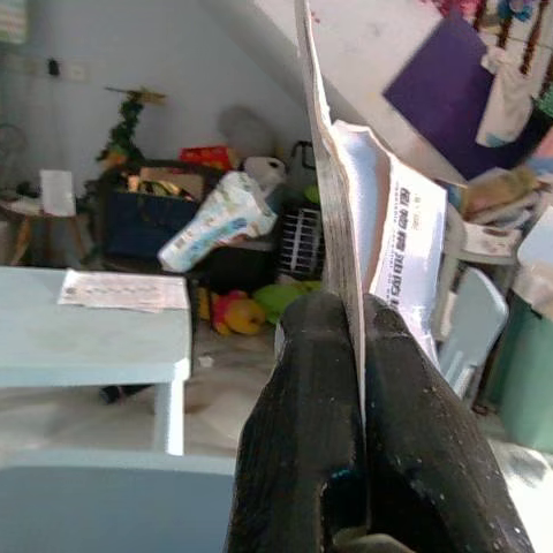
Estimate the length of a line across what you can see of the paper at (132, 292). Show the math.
Real size ~ 29.9 cm
Edges: (62, 288), (185, 296)
Size in pixels = sqrt((185 - 62)**2 + (296 - 288)**2) = 123 px
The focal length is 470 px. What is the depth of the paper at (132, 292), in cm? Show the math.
Distance from the camera = focal length * real size / size in pixels = 470 * 29.9 / 123 = 114.3 cm
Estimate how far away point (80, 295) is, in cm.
114.2
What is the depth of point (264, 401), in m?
0.07
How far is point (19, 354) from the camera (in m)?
0.90
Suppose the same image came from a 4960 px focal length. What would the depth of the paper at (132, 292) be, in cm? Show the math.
Distance from the camera = focal length * real size / size in pixels = 4960 * 29.9 / 123 = 1205.7 cm
